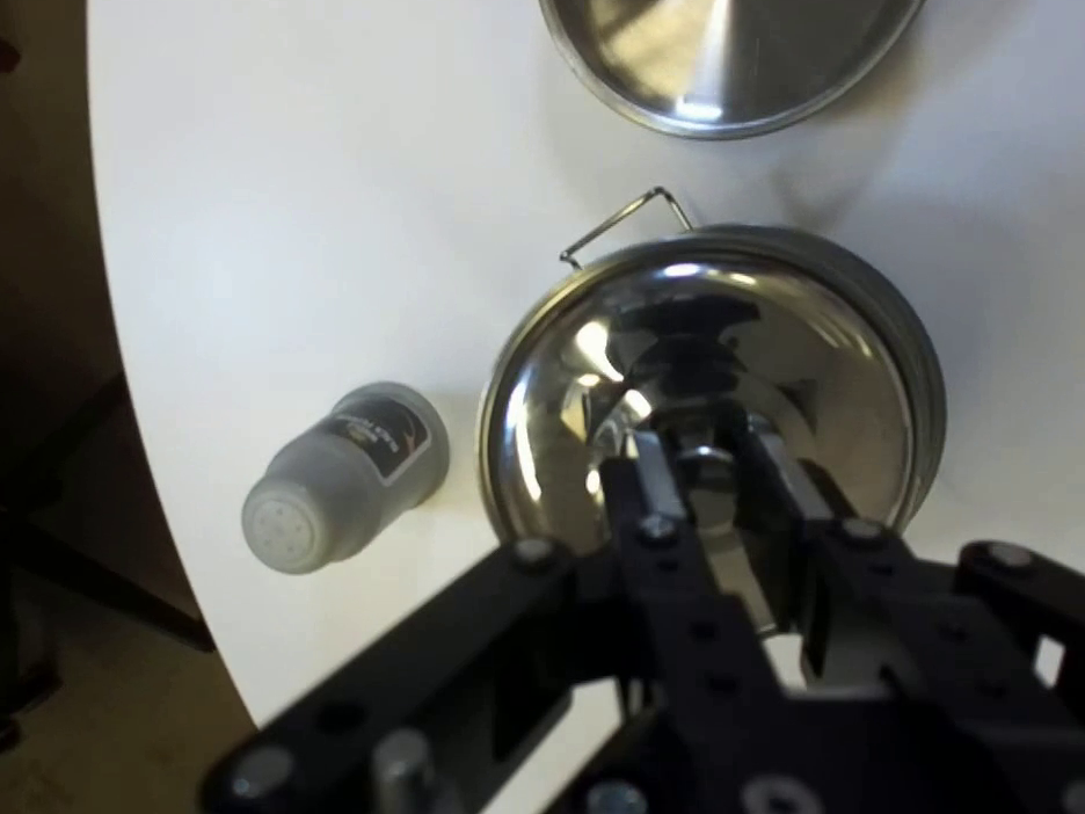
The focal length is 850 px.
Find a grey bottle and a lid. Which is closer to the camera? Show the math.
Grey bottle: at (358, 471), depth ≈ 24.6 cm
Lid: at (750, 303), depth ≈ 16.7 cm
Compare the depths: 16.7 < 24.6
Closer: lid
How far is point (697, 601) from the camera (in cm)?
10.4
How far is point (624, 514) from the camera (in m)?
0.14
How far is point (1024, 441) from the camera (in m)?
0.24
